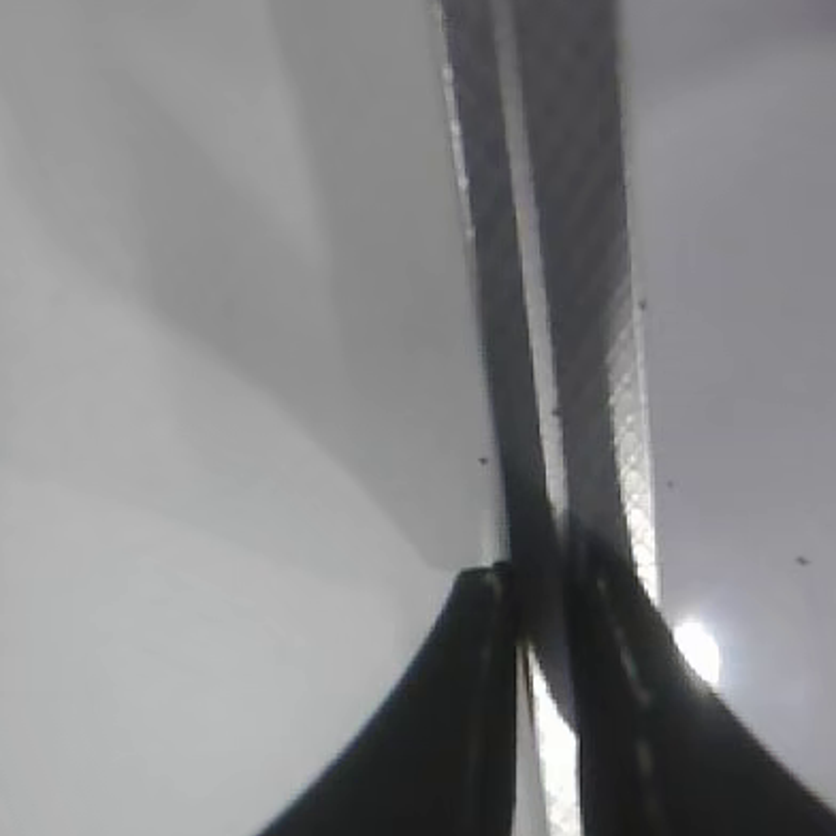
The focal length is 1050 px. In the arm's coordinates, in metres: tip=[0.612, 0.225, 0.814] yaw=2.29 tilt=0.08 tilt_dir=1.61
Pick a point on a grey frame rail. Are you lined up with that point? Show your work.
Grey frame rail: pixel (561, 216)
Where the gripper would land: (543, 590)
Error right in the picture ≈ 0.002 m
Error up in the picture ≈ 0.049 m
Picture right, in the arm's axes = (cos(yaw), sin(yaw)) = (cos(2.29), sin(2.29)) = (-0.659, 0.752)
Picture up, in the arm's axes = (-sin(yaw), cos(yaw)) = (-0.752, -0.659)
Move = error right × picture right + error up × picture up = 0.002 × (-0.659, 0.752) + 0.049 × (-0.752, -0.659) = (-0.038, -0.031) m
Goal = tip + move = (0.612, 0.225) + (-0.038, -0.031) = (0.574, 0.194) m
Distance to move = √((-0.038)² + (-0.031)²) = 0.049 m
Lined up (within 0.02 m)? 0.049 ≥ 0.02, so no
